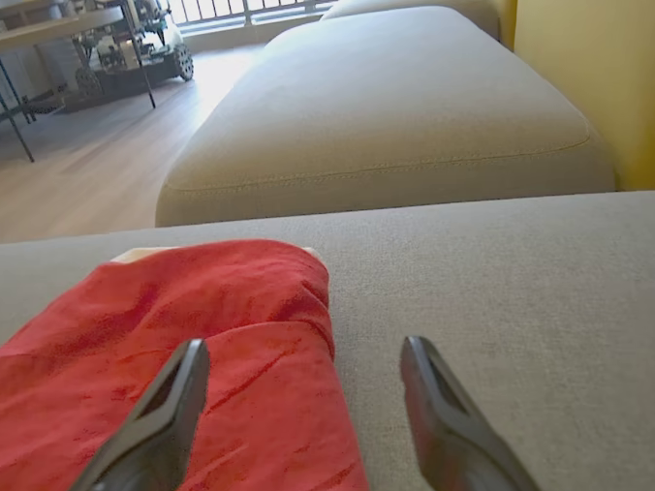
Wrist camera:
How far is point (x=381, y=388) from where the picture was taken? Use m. 0.212
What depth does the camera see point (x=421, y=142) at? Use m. 0.592
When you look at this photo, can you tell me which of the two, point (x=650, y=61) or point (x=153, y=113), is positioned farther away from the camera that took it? point (x=153, y=113)
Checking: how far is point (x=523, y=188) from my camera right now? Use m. 0.577
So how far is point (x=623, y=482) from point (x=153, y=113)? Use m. 2.596
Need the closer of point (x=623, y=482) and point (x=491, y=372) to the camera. point (x=623, y=482)
